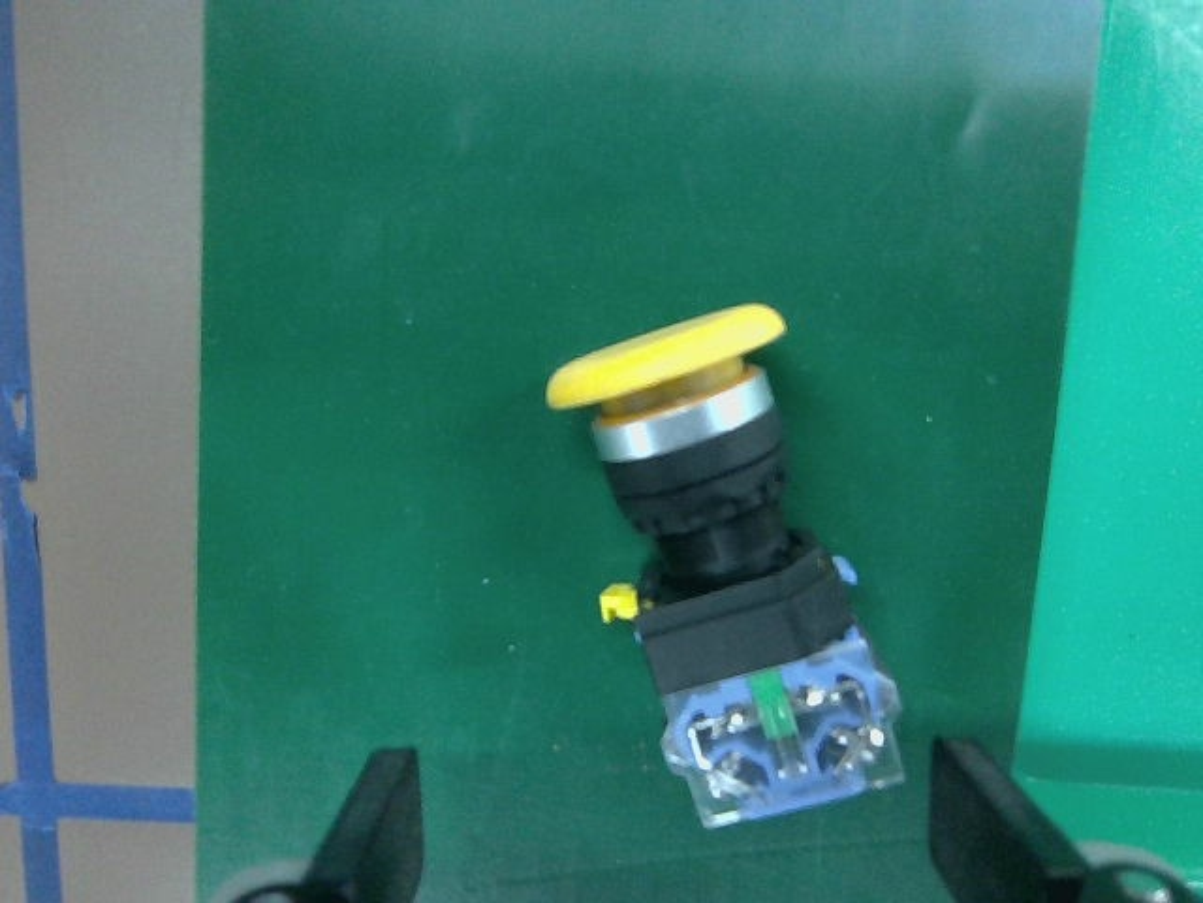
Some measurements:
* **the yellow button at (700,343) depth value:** 13.7 cm
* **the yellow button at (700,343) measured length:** 4.1 cm
